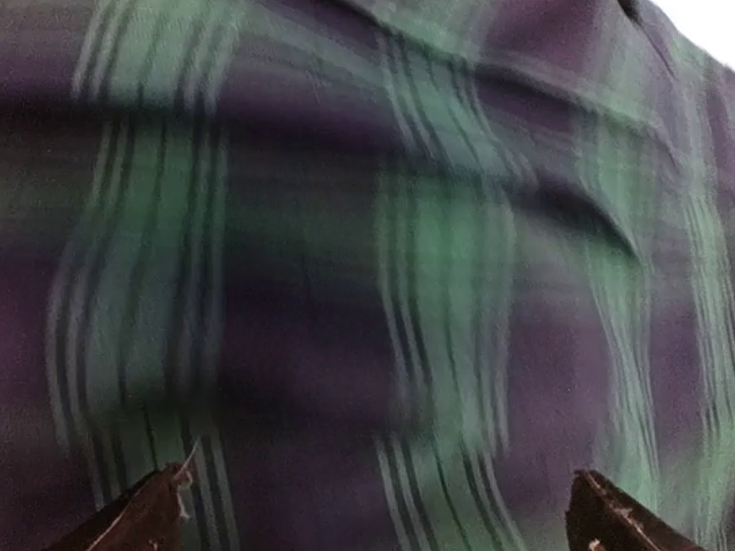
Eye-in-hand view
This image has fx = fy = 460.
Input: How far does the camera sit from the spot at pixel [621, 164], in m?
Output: 0.188 metres.
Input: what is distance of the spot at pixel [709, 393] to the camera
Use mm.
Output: 204 millimetres.
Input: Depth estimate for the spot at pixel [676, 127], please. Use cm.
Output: 20.7 centimetres.
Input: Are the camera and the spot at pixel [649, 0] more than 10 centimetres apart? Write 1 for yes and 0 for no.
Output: 1
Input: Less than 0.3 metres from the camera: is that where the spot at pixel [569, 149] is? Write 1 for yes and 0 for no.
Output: 1
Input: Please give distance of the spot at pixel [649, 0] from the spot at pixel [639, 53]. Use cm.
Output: 5.7 centimetres.
